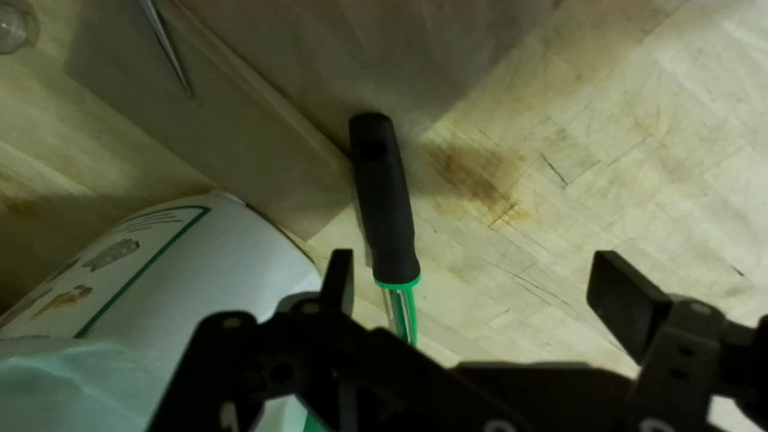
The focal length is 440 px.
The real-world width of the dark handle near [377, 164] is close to 1.1 inches.
